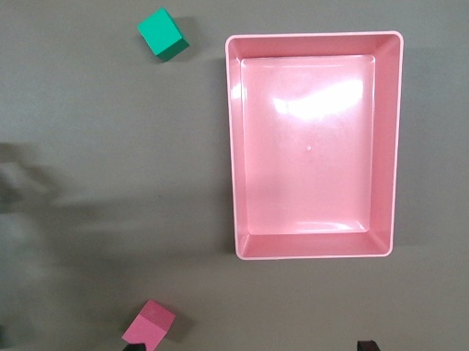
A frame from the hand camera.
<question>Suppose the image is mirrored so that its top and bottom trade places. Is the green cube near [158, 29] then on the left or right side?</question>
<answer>Left</answer>
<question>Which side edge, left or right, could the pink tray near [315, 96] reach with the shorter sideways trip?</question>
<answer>Right</answer>
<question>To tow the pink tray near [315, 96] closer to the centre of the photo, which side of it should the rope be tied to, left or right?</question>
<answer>Left</answer>
